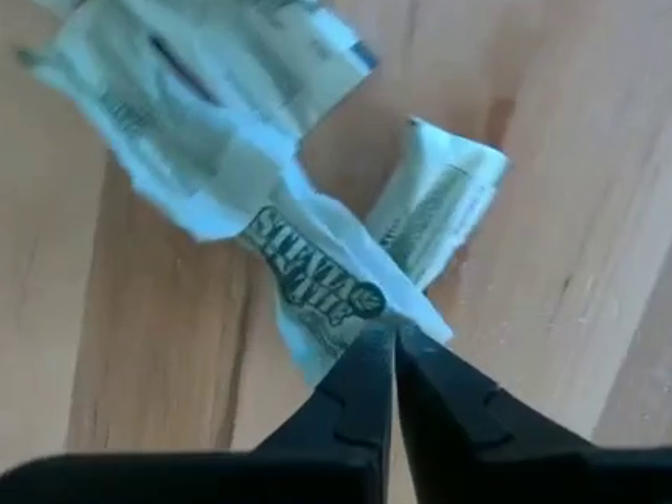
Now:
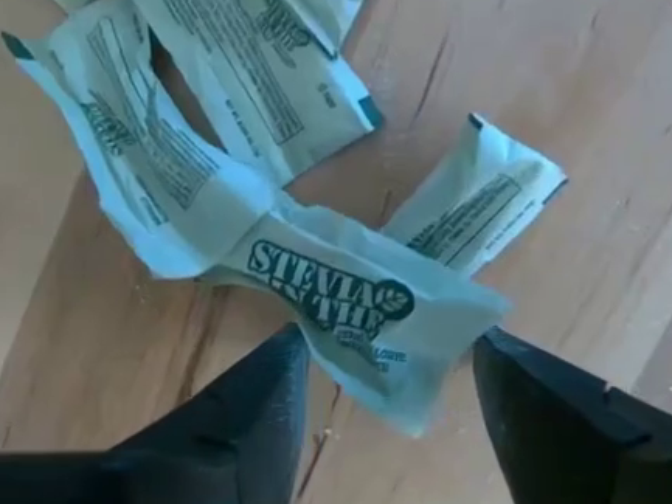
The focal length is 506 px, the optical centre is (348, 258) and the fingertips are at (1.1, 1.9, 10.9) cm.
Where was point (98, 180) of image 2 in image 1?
[127, 162]
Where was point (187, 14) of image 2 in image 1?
out of view
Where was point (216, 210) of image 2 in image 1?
[237, 177]
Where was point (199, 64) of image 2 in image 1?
[193, 42]
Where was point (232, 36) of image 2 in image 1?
[217, 9]
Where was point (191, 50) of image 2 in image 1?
[183, 29]
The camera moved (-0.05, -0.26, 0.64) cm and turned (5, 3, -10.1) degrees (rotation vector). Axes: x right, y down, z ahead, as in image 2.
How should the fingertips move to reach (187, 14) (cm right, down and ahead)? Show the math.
Same point in image 1: out of view, so can't triangulate
Depth: about 9.9 cm
Right of the camera = (x - centre x) * depth / focal length = (187 - 348) * 9.9 / 506 = -3.2 cm
Down from the camera = (y - centre y) * depth / focal length = (14 - 258) * 9.9 / 506 = -4.8 cm
From the fingertips = (right, down, depth) - fingertips = (-3.2, -4.8, 9.9) - (1.1, 1.9, 10.9) = (-4.3, -6.7, -1.0) cm
If I closed now, would that point be between the fingertips? no
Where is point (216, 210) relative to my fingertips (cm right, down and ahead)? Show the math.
Same point in image 1: (237, 177)
Lens distortion: small, but the parallax is too slight for a reliable depth
Depth: about 9.5 cm
Right of the camera = (x - centre x) * depth / focal length = (216 - 348) * 9.5 / 506 = -2.5 cm
Down from the camera = (y - centre y) * depth / focal length = (210 - 258) * 9.5 / 506 = -0.9 cm
From the fingertips = (right, down, depth) - fingertips = (-2.5, -0.9, 9.5) - (1.1, 1.9, 10.9) = (-3.6, -2.8, -1.4) cm
If I closed now, would that point be between the fingertips? no
